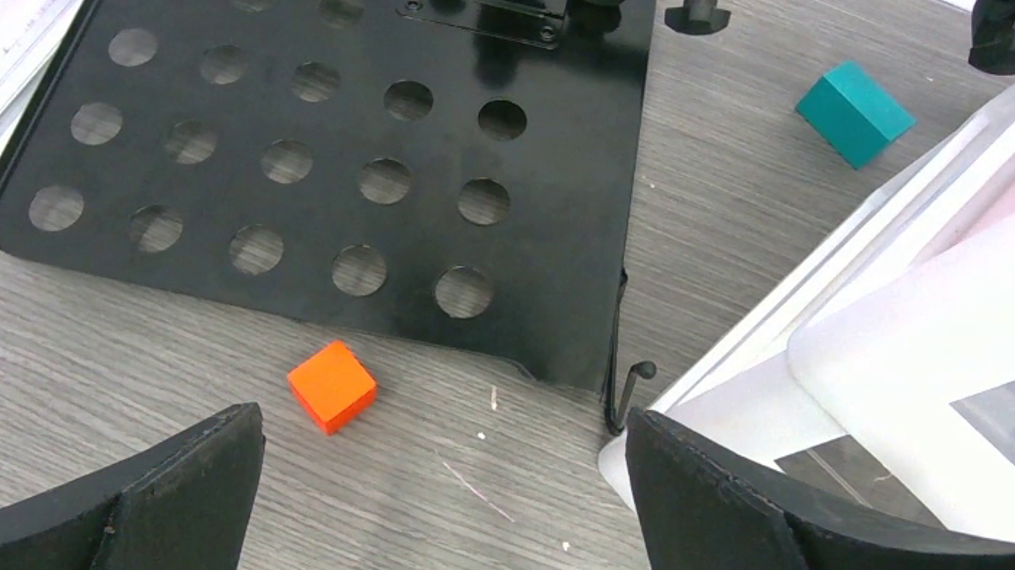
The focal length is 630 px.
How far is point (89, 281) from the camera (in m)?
0.266
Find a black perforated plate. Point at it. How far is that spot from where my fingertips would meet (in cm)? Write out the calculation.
Where the fingertips would meet: at (442, 426), depth ≈ 14.9 cm
Black perforated plate: at (275, 151), depth ≈ 29.9 cm
Ahead = object depth − fingertip depth = 29.9 − 14.9 = 15.0 cm
Right of the fingertips ≈ -8.2 cm
Down from the fingertips ≈ -11.3 cm
Total distance = √(ahead² + right² + down²) = √(15.0² + (-8.2)² + (-11.3)²) = 20.5 cm
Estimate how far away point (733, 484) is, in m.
0.094
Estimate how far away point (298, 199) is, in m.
0.289
